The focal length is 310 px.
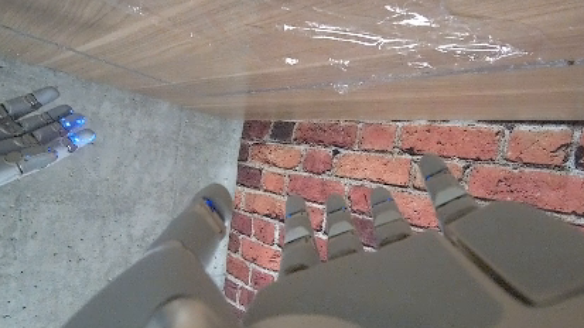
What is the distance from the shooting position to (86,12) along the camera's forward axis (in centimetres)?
37.8

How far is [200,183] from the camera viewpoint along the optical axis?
3.339ft

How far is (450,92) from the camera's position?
0.468 metres

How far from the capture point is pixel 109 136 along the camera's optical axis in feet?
2.630

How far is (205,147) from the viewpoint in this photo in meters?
1.026

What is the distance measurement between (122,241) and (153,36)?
61.0 centimetres

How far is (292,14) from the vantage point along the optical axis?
0.313 m

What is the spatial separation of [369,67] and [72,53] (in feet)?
1.645

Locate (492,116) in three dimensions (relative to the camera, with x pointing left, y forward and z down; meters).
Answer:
(-0.359, 0.562, -0.077)

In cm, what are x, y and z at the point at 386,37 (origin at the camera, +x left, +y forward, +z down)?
(-9.7, 32.5, -11.8)

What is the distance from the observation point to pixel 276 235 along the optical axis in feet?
2.889

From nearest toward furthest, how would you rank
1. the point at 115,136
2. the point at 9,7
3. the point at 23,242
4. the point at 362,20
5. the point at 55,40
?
the point at 362,20 < the point at 9,7 < the point at 55,40 < the point at 23,242 < the point at 115,136

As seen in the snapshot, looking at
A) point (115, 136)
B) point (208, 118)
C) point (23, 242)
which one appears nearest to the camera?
point (23, 242)

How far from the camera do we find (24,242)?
0.685m

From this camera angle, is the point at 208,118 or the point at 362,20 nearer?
the point at 362,20

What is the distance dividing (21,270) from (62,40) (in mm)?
496

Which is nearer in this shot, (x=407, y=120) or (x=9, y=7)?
(x=9, y=7)

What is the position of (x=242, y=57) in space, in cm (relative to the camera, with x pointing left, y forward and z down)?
(6.9, 45.0, -13.7)

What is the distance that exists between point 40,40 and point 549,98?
758 mm

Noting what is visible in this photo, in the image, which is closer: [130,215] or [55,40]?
[55,40]

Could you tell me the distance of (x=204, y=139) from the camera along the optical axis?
1015 millimetres

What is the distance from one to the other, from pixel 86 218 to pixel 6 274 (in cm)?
17.7

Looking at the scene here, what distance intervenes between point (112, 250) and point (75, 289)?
0.110m
